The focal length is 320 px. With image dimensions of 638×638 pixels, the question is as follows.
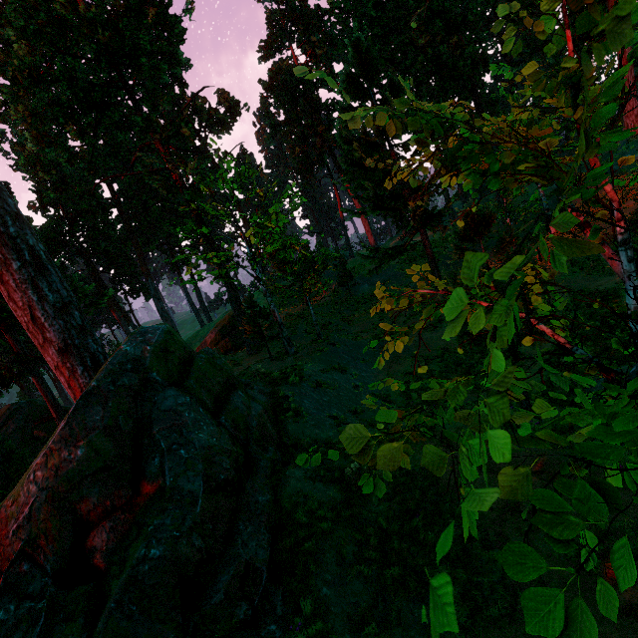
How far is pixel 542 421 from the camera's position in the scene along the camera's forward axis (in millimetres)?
8328

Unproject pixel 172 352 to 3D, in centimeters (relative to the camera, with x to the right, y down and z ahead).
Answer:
(-393, 90, 858)

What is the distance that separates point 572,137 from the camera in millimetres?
20047

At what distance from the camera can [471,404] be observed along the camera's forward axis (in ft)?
34.7

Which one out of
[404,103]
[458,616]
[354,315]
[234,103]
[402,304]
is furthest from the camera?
[234,103]

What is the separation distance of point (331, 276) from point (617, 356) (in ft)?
103

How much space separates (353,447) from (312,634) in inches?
210

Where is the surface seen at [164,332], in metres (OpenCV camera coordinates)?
(-4.34, 0.38, 8.99)

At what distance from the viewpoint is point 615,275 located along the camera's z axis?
15695mm

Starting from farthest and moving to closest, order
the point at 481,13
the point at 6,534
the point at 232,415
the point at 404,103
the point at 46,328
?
the point at 481,13, the point at 46,328, the point at 232,415, the point at 6,534, the point at 404,103

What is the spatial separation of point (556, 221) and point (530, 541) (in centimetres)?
663

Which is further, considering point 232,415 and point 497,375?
point 232,415

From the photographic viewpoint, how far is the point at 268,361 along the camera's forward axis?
16812 mm

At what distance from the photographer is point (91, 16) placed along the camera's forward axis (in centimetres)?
1486

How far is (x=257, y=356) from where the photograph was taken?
2245 cm

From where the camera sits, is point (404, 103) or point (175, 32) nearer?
point (404, 103)

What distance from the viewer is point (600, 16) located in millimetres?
2170

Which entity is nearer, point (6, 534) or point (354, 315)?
point (6, 534)

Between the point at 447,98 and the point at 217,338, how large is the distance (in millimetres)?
29222

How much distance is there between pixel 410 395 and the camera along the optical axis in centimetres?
1372

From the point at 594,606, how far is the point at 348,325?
21.7m

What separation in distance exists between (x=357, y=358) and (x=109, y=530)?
43.7 feet

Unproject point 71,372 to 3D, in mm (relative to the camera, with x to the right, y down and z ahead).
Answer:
(-7802, 1680, 10047)
